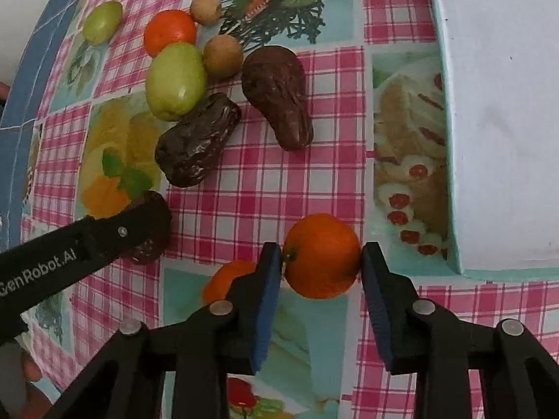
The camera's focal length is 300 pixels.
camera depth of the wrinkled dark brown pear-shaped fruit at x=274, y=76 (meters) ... 0.133
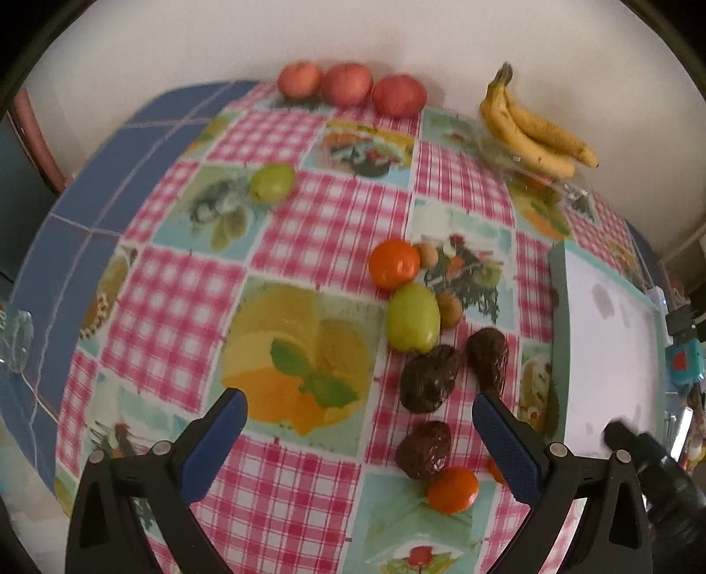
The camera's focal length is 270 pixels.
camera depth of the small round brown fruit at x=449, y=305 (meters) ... 0.194
